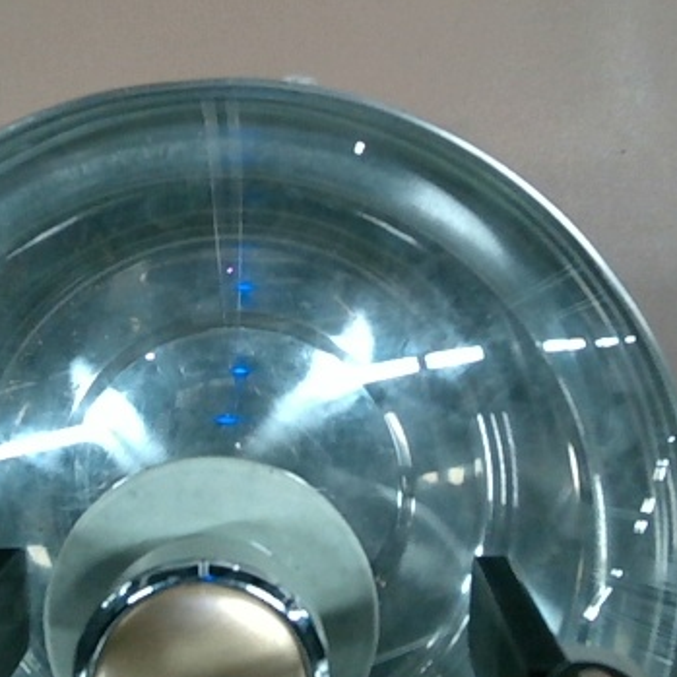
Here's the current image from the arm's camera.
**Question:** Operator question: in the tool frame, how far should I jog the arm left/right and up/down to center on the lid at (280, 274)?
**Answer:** Right 0.006 m, up 0.068 m

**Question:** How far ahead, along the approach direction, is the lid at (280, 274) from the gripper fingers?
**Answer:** Roughly 0.044 m

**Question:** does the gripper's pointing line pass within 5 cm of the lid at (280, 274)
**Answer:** No

